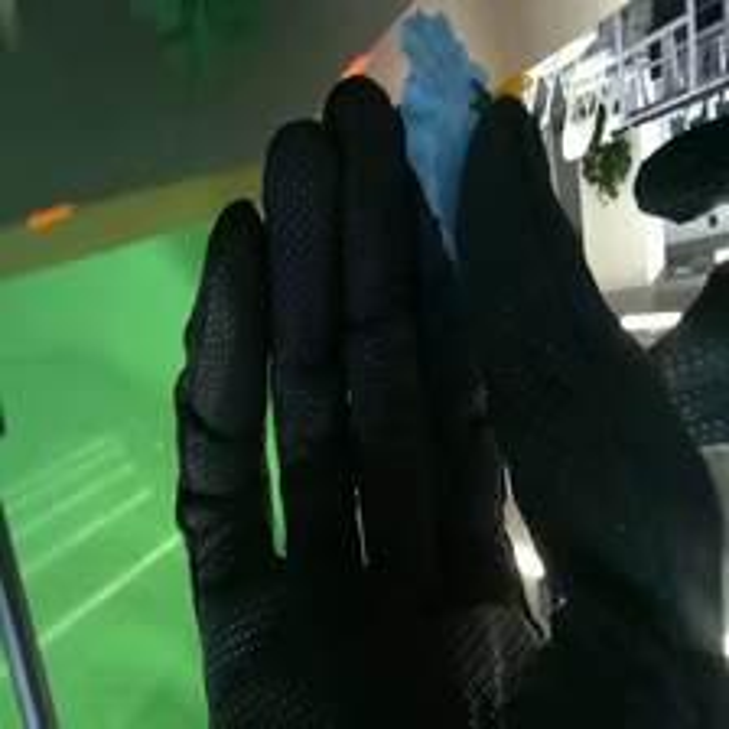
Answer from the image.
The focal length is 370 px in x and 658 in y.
Prompt: closer one? the spot at (x=161, y=248) / the spot at (x=17, y=431)
Response: The spot at (x=17, y=431), it seems.

Prompt: distance from camera to the spot at (x=131, y=307)?
Response: Roughly 1019 millimetres from the viewpoint.

Prompt: depth of the spot at (x=118, y=372)
Response: Close to 1000 millimetres.

Prompt: Hey, which is nearer the camera, the spot at (x=183, y=258) or the spot at (x=66, y=483)?
Response: The spot at (x=66, y=483) is nearer.

Prompt: Estimate the camera's range to the spot at (x=141, y=668).
Response: Close to 1033 millimetres.

Prompt: What distance separates the spot at (x=118, y=372) from the spot at (x=141, y=668)?
Response: Approximately 476 millimetres.

